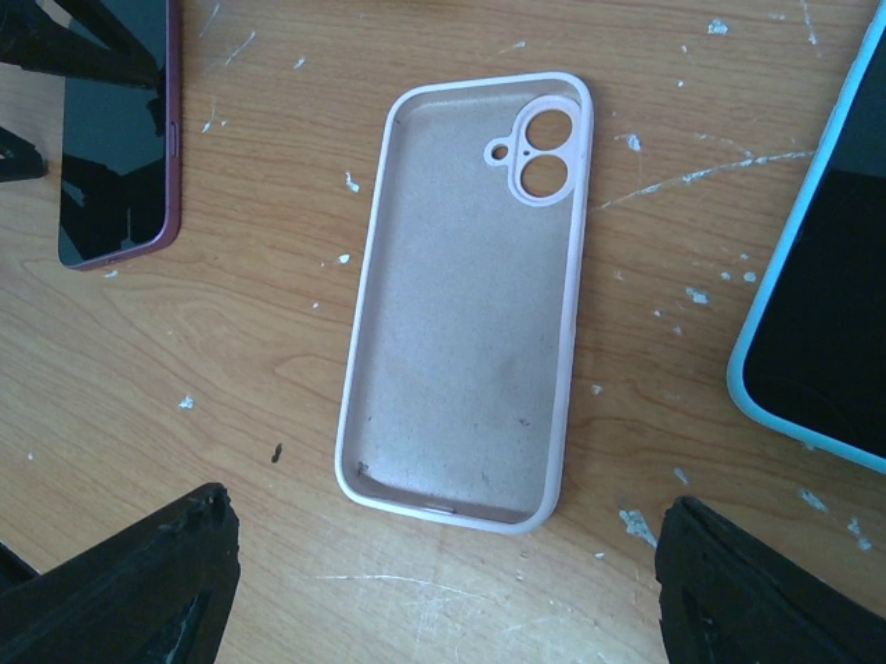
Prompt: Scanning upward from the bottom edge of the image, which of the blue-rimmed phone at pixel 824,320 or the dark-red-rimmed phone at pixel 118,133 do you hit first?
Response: the blue-rimmed phone

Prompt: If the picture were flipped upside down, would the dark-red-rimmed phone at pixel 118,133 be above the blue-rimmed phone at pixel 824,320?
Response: no

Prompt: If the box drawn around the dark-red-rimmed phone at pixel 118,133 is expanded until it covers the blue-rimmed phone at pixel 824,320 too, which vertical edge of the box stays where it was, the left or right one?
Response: left

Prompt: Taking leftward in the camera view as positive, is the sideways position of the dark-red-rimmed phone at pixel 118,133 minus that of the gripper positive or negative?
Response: positive

